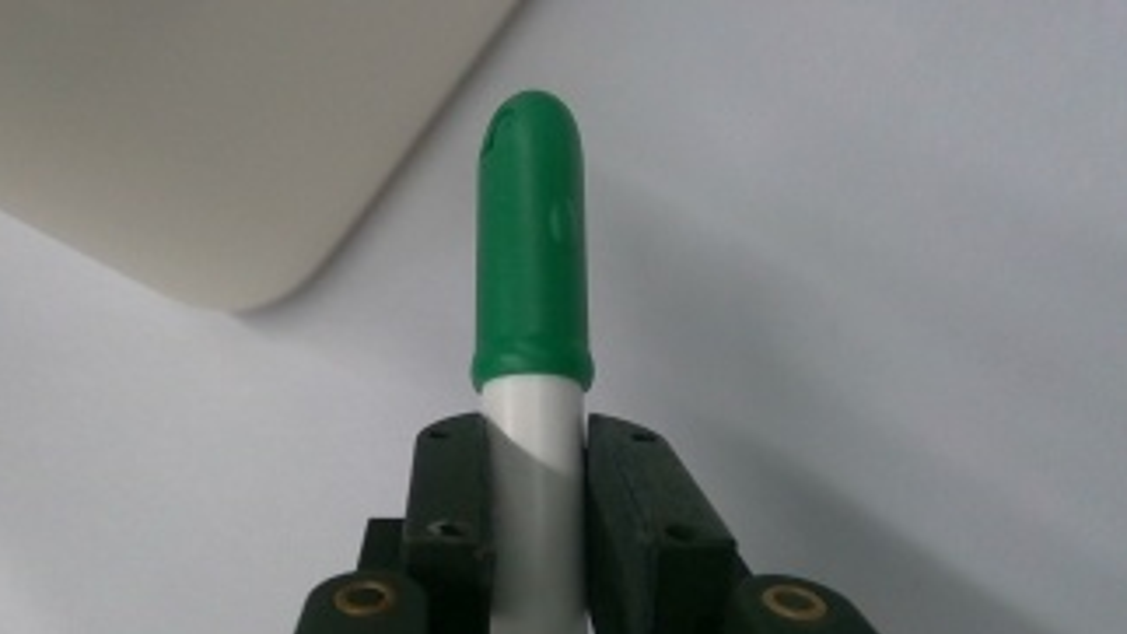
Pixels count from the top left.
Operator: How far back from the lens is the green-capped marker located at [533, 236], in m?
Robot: about 0.107 m
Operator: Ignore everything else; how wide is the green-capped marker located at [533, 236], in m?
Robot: about 0.015 m
